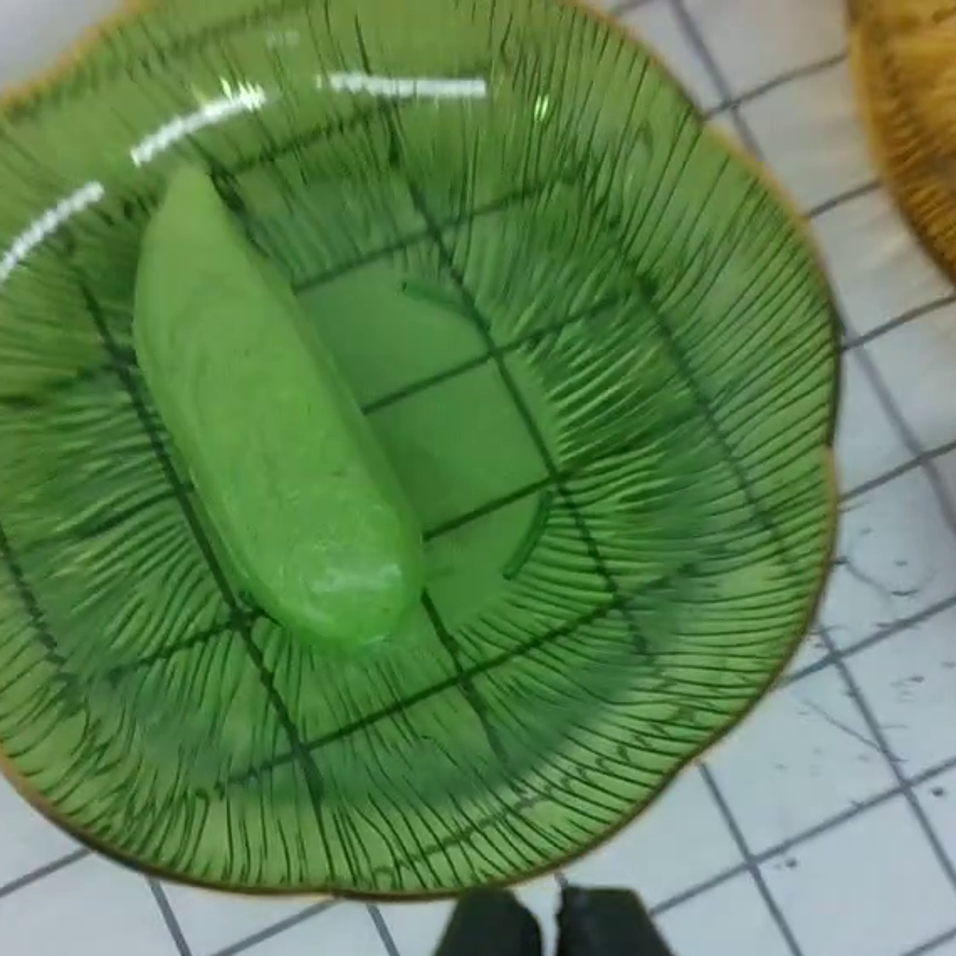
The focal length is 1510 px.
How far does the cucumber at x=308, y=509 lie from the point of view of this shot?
Maybe 369 millimeters.
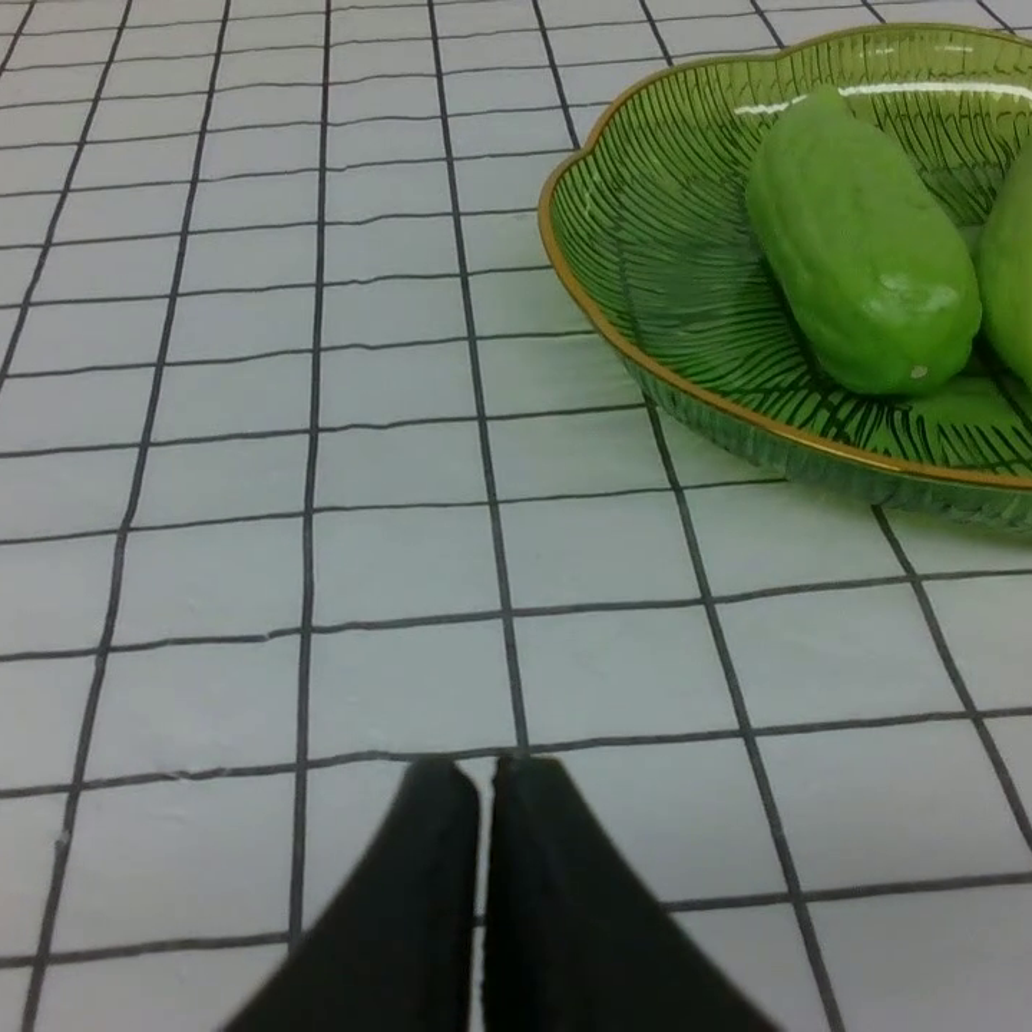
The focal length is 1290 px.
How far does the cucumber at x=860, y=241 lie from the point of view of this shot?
Maybe 341 millimeters.
